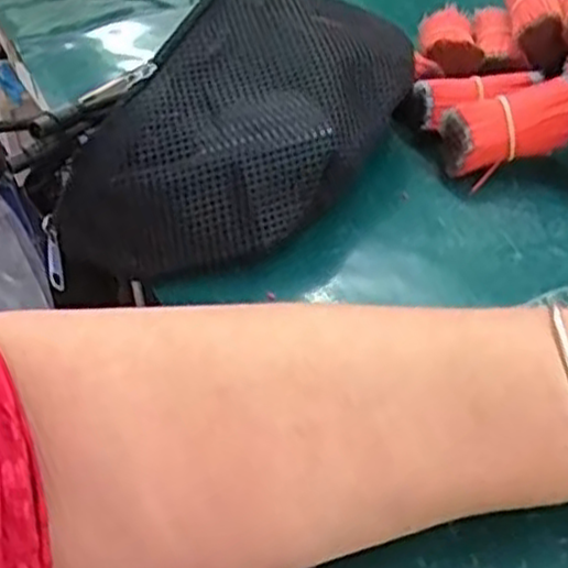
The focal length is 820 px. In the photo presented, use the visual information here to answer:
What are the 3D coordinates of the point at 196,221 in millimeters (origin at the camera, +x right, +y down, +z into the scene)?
(-42, -30, 394)

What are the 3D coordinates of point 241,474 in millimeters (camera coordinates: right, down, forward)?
(-13, 57, 245)

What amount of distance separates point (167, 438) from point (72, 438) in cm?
2.8

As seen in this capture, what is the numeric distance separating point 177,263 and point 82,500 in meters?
0.173

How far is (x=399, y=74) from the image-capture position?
462mm

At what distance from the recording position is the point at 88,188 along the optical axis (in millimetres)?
389

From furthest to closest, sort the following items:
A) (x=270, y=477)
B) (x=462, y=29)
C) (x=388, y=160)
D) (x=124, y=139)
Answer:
1. (x=462, y=29)
2. (x=388, y=160)
3. (x=124, y=139)
4. (x=270, y=477)

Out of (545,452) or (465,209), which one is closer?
(545,452)

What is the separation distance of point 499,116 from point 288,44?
0.393 ft

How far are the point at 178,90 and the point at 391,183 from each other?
0.438ft

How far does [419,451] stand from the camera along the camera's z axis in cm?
25.9

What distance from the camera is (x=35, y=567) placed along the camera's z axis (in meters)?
0.243

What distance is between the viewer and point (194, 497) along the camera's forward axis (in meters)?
0.242

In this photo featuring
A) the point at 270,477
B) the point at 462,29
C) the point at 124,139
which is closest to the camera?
the point at 270,477

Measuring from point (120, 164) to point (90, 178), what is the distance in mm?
17

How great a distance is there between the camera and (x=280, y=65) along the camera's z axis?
423mm

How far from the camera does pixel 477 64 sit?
50.4 centimetres

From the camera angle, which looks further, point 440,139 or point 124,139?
point 440,139

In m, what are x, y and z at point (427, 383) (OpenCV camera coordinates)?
(0.046, 0.032, 0.263)

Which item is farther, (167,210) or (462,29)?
(462,29)

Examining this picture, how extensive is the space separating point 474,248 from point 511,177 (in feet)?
0.212

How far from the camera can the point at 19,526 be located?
0.236m

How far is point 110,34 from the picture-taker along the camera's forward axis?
60.3cm
